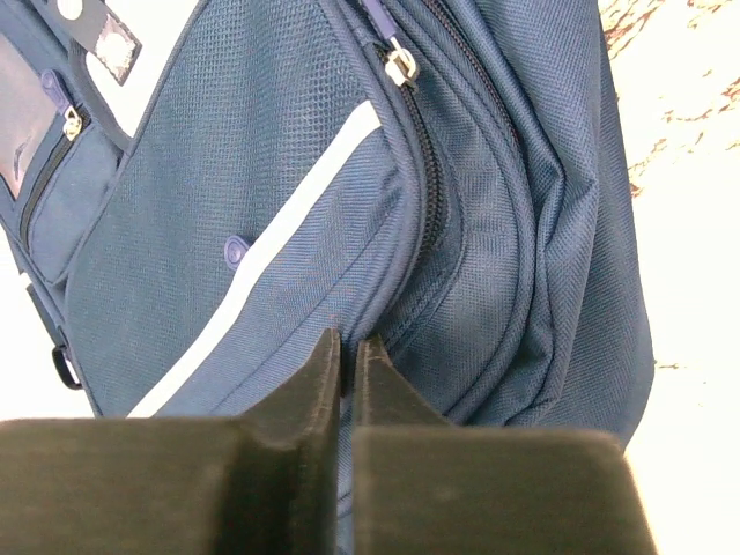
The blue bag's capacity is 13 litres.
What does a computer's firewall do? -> A firewall monitors network traffic and blocks connections that its rules don't allow.
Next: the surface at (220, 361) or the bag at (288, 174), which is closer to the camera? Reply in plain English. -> The bag at (288, 174) is closer to the camera.
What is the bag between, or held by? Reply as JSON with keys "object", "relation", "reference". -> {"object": "bag", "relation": "between", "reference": "gripper fingers"}
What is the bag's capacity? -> The bag's capacity is 13 litres.
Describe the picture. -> A dark gripper is closed on the edge of a navy blue fabric bag with zippers and a white stripe, lying on a pale surface.
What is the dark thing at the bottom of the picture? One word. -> Gripper
